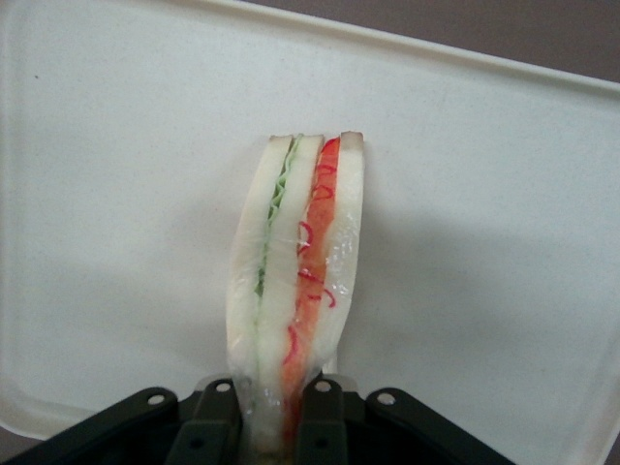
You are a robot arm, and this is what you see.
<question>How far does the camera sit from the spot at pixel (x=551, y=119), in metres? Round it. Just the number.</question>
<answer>0.19</answer>
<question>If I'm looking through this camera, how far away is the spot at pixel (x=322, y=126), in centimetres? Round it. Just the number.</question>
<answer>19</answer>
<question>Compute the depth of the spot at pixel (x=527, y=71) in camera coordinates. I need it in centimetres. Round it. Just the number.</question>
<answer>18</answer>
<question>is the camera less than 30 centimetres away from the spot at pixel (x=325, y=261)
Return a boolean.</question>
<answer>true</answer>
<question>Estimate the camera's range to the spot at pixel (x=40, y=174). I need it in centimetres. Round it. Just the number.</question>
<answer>21</answer>
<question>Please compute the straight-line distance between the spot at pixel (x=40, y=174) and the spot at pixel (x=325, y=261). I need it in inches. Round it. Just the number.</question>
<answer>7</answer>
